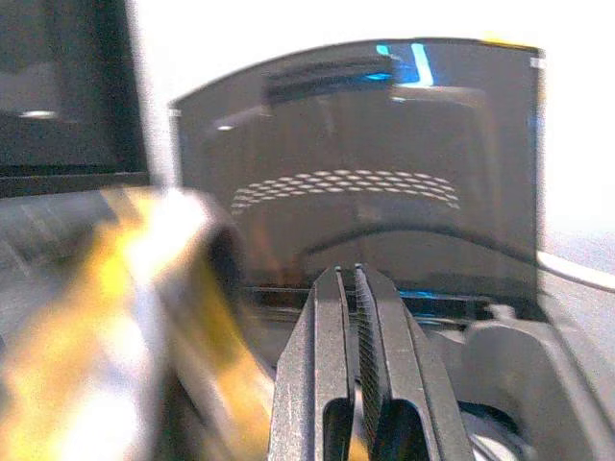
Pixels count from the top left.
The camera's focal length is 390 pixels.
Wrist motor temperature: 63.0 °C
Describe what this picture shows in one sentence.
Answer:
A metal gripper points towards a dark, shiny upright panel in front of a pale wall, with a blurred yellow and white shape on the left and a pale grey object on the right.
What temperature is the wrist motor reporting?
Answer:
63.0 °C
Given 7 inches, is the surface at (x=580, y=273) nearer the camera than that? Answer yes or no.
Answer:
no
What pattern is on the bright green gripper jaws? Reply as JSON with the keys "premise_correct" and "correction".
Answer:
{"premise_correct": false, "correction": "The gripper jaws are metallic grey, not bright green."}
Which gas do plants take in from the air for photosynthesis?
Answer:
Carbon dioxide
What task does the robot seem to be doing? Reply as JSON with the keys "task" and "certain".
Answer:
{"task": "possibly handling something at or near an open machine or container", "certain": false}
